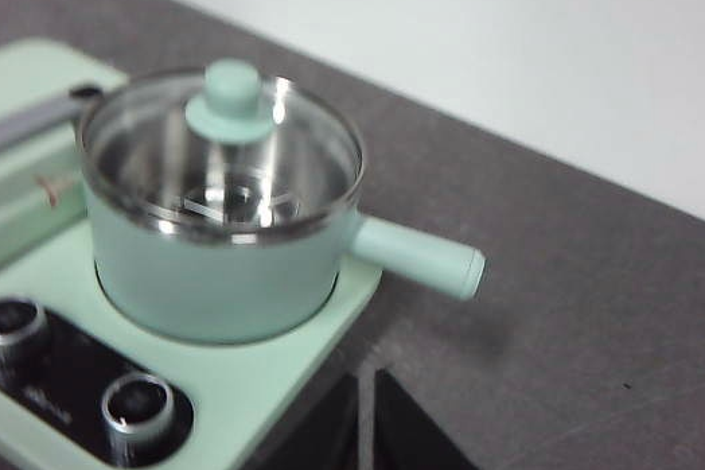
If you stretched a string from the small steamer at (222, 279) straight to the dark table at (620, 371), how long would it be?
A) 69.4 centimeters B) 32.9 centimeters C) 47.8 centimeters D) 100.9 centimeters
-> B)
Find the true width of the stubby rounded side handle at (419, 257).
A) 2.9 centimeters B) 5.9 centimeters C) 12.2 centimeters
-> A)
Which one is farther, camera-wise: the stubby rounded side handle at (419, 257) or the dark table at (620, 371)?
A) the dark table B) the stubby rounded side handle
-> A)
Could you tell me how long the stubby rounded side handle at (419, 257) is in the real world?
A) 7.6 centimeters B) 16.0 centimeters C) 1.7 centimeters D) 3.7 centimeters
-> A)
